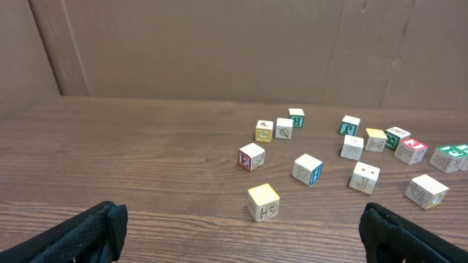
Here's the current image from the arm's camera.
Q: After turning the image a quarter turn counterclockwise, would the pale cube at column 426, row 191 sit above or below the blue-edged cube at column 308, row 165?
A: Above
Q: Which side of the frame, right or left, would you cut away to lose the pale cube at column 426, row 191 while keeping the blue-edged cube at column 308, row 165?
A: Right
